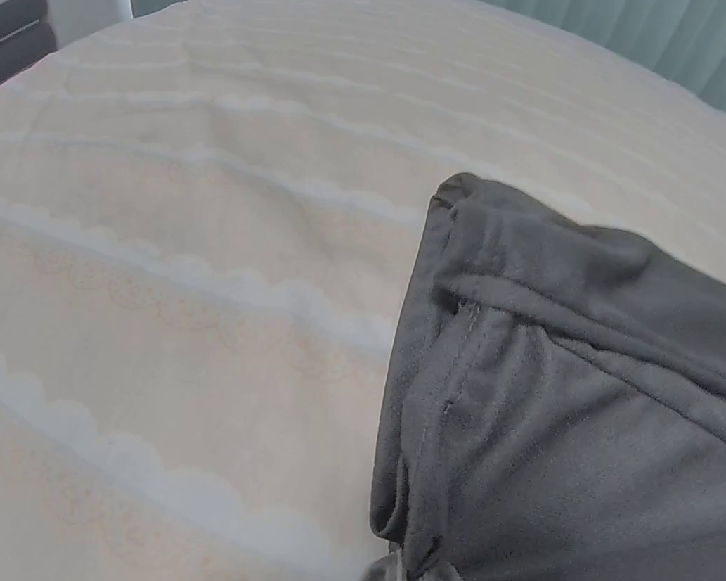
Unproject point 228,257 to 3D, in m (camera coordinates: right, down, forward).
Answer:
(-0.058, -0.016, 0.158)

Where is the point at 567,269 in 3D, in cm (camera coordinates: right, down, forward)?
(9.3, -1.3, 15.5)

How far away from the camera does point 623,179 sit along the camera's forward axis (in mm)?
260

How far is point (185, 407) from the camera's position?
11.2cm

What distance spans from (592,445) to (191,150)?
25.8 centimetres

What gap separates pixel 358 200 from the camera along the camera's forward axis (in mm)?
191

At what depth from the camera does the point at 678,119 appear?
0.487 meters

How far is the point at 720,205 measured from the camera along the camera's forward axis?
0.933ft

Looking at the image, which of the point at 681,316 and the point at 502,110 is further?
the point at 502,110

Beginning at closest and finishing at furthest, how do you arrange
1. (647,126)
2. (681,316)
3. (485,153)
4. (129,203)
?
(681,316) < (129,203) < (485,153) < (647,126)

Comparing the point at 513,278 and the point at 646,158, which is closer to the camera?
the point at 513,278

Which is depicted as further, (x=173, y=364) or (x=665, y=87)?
(x=665, y=87)

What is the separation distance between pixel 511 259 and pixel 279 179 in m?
0.127

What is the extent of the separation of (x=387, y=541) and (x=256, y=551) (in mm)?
38

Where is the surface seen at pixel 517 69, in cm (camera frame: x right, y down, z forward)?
(18.4, -29.1, 42.0)

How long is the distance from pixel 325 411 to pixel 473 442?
49 mm

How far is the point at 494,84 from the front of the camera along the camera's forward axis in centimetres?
35.4

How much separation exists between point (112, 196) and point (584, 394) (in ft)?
0.822

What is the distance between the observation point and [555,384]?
0.402 feet

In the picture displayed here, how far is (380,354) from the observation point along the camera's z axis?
5.12 inches

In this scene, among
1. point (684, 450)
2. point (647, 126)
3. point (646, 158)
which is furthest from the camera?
point (647, 126)

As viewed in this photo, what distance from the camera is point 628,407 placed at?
0.119m

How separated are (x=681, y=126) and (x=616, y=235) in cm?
52.1
